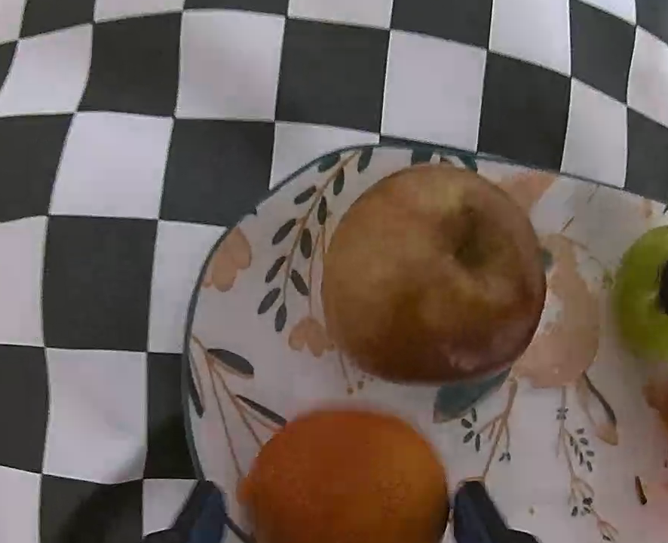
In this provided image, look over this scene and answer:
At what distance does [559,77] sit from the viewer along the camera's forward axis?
168mm

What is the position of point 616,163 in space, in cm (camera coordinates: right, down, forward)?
(12.7, -5.6, 17.9)

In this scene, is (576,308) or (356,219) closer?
(356,219)

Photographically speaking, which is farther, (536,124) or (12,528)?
(536,124)

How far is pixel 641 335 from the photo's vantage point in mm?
151

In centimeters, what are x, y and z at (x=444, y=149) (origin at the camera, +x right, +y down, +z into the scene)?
(4.1, -4.7, 16.7)

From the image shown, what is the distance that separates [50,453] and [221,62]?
0.149 m

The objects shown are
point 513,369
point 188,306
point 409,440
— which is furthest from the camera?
point 513,369

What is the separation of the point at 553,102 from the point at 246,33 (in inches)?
4.85

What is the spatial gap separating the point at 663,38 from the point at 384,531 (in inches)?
9.87

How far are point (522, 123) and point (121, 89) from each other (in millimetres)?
155

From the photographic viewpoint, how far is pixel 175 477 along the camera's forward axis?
132mm

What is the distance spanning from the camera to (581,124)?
17.3 cm

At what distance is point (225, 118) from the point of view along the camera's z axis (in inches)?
6.33

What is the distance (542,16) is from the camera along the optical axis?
16.1 cm

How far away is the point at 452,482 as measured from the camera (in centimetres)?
15.1

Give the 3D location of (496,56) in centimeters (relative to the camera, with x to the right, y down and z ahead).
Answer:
(6.3, -8.9, 16.4)

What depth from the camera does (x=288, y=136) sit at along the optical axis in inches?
6.42

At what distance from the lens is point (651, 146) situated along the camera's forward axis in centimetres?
18.2

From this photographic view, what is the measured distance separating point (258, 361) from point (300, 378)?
0.016 m

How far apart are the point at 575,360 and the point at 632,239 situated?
64mm

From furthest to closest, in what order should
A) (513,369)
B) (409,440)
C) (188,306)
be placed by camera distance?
(513,369)
(188,306)
(409,440)
